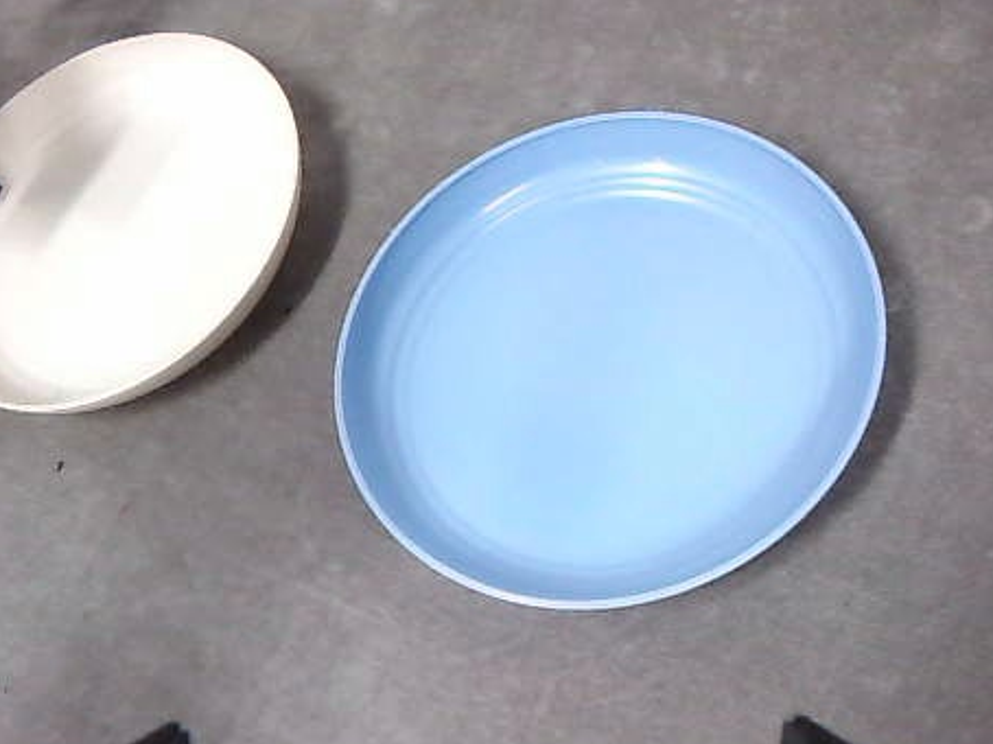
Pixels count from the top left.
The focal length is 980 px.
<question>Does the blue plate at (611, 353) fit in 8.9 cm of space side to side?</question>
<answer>no</answer>
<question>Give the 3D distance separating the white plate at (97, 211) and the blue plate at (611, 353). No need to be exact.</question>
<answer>27 cm</answer>
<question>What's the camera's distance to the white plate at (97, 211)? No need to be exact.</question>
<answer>48 cm</answer>
